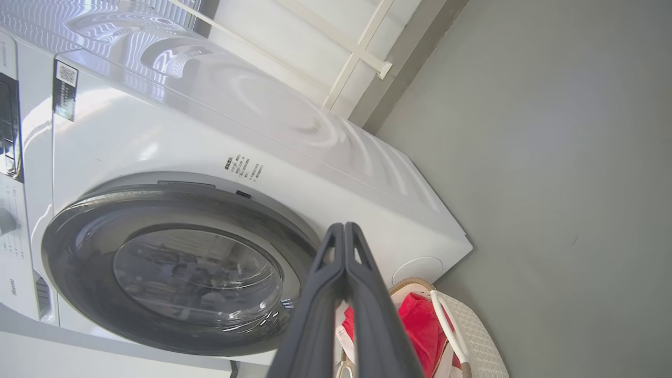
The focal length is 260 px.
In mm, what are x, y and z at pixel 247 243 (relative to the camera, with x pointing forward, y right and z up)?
(380, -129, -83)

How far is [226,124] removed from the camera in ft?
1.10

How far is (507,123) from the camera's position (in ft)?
1.76

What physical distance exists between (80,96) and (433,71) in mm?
878

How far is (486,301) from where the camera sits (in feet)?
1.44

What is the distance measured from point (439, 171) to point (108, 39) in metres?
0.68

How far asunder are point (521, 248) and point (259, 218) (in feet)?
1.39

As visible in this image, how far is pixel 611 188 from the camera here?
0.34m

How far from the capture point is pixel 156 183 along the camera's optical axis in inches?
12.59

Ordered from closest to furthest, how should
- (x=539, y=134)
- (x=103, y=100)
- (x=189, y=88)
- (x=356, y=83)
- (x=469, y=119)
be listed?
(x=103, y=100), (x=189, y=88), (x=539, y=134), (x=469, y=119), (x=356, y=83)

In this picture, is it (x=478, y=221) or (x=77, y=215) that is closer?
(x=77, y=215)

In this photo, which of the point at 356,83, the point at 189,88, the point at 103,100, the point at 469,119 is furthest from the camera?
the point at 356,83

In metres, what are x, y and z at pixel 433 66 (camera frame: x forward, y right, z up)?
(0.844, 0.328, 0.401)

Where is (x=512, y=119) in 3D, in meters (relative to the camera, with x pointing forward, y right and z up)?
(0.529, 0.372, 0.141)

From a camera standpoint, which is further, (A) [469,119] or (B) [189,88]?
(A) [469,119]

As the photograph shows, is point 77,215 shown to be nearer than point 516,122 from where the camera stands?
Yes

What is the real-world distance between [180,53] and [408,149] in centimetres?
62.8

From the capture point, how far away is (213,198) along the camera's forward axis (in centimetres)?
32.0

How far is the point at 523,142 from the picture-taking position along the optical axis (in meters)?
0.49

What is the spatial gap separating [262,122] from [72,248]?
12.44 inches

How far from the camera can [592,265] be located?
332mm

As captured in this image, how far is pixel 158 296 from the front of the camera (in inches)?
19.18

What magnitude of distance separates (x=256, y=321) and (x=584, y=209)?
597 mm
